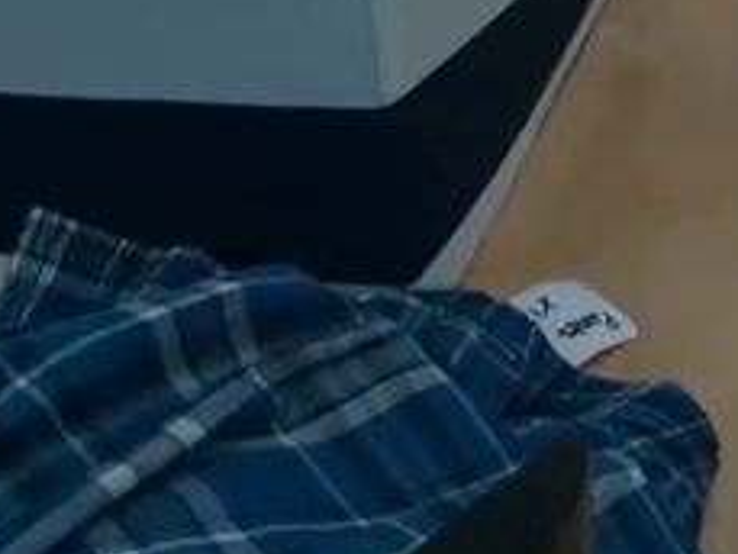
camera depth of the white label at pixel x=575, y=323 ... 33.3 cm
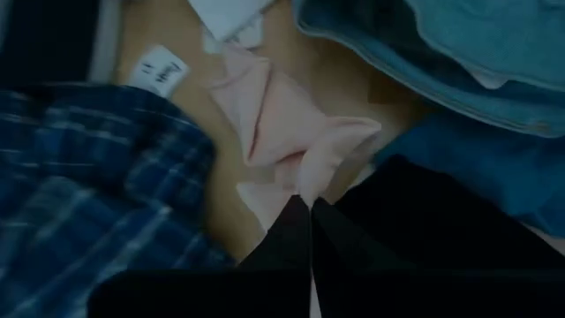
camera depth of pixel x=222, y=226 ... 21.9 cm
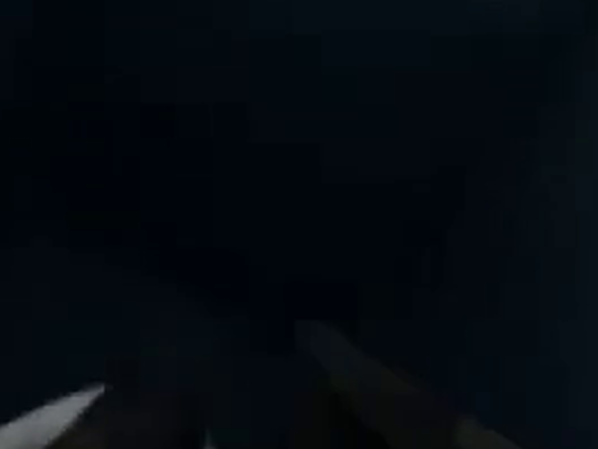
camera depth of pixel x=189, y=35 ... 34.1 cm
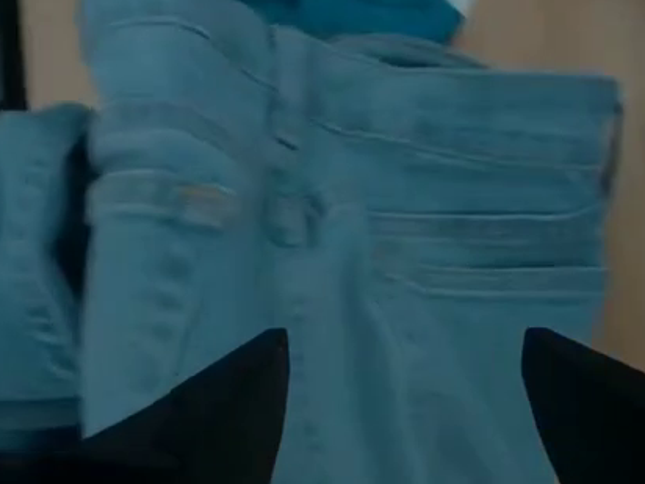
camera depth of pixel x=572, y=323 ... 23.1 cm
